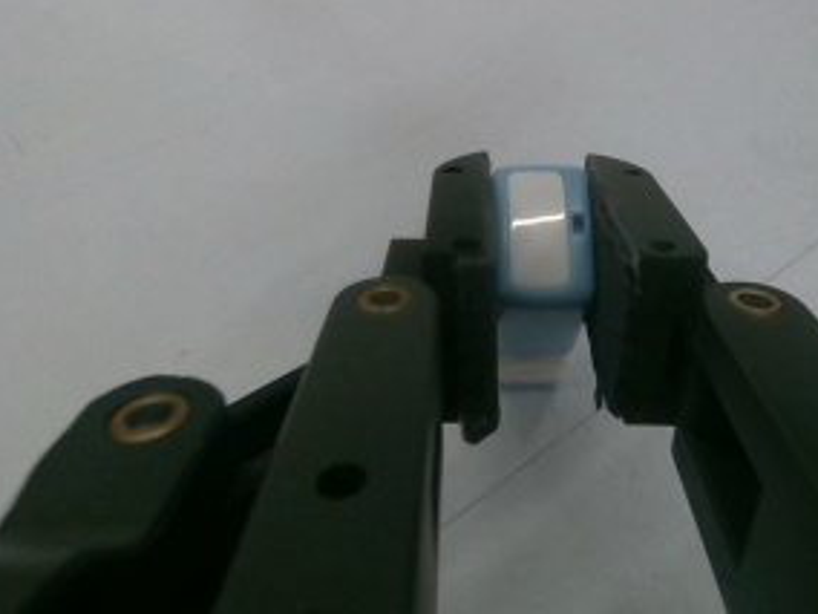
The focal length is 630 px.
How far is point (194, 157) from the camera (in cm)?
17.2
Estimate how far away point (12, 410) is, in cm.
14.7
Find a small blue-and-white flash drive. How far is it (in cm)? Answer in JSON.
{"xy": [545, 252], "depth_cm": 10.3}
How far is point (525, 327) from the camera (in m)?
0.108
